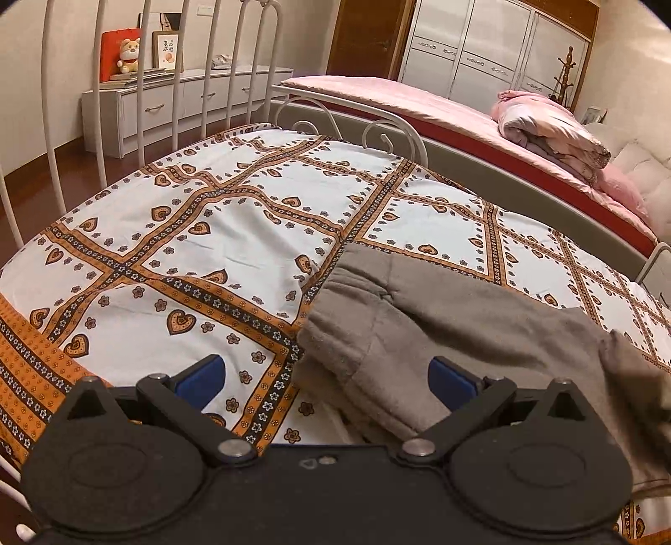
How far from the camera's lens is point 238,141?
529 mm

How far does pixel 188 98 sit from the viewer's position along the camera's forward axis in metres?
1.42

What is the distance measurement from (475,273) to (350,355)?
9.25 inches

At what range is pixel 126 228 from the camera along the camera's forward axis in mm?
289

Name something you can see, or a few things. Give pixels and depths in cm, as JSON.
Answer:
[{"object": "white low cabinet", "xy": [157, 117], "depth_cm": 128.4}, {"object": "folded quilt", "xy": [554, 134], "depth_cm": 85.1}, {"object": "wardrobe", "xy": [495, 50], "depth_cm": 229.2}]

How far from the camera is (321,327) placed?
0.18 m

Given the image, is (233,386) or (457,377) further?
(233,386)

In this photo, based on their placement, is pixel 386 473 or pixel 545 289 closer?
pixel 386 473

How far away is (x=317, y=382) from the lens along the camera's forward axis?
0.20 metres

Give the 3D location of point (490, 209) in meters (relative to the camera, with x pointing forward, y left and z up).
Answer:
(0.500, -0.290, 0.138)

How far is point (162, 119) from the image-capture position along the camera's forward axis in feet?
4.34

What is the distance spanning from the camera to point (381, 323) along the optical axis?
21.2 cm

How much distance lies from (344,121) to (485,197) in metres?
0.56

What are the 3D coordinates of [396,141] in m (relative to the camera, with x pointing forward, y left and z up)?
(0.652, -0.156, 0.329)

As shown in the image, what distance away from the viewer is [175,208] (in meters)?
0.33

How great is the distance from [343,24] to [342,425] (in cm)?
439.3

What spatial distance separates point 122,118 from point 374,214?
4.701 ft

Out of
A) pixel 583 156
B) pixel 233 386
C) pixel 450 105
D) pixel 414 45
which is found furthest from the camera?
pixel 414 45
